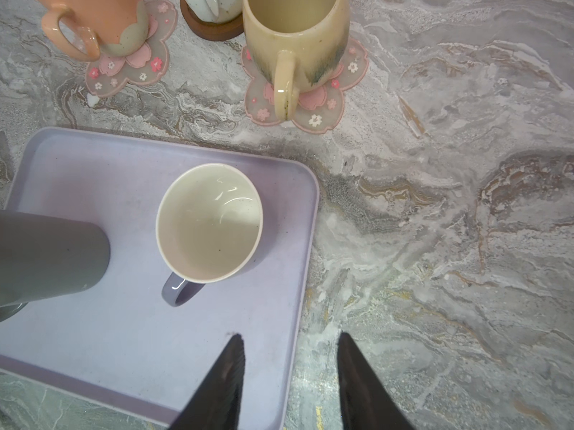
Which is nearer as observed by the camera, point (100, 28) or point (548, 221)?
point (548, 221)

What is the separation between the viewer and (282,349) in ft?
0.817

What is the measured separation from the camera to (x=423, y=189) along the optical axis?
0.834 feet

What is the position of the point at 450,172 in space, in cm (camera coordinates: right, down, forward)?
(17.2, -4.2, 25.3)

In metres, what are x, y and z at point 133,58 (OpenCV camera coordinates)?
(-0.206, -0.198, 0.323)

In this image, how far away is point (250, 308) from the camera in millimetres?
259

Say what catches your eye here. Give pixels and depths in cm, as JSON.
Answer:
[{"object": "lavender cup", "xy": [209, 223], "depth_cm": 25.9}]

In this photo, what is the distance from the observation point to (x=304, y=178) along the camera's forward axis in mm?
268

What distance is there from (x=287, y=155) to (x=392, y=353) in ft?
0.722

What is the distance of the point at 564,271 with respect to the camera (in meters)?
0.227

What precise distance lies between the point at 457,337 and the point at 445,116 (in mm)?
213

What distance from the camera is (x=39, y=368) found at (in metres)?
0.280

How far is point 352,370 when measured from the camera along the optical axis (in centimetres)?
7.5

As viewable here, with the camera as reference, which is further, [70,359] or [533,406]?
[70,359]

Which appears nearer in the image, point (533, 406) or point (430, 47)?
point (533, 406)

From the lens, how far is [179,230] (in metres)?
0.211

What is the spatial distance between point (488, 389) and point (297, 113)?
318 mm

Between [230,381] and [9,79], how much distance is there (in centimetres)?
52.4
